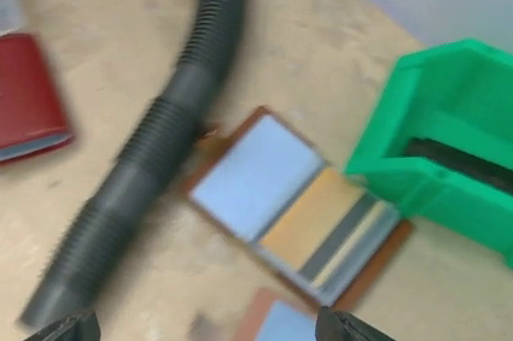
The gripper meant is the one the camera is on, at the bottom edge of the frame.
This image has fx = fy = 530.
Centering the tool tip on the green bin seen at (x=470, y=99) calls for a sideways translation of 21.3 centimeters right.
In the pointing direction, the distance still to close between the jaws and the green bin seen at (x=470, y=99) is 28.2 centimeters.
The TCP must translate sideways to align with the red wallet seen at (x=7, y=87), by 15.8 centimeters left.
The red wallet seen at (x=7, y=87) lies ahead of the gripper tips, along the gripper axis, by 28.8 centimeters.
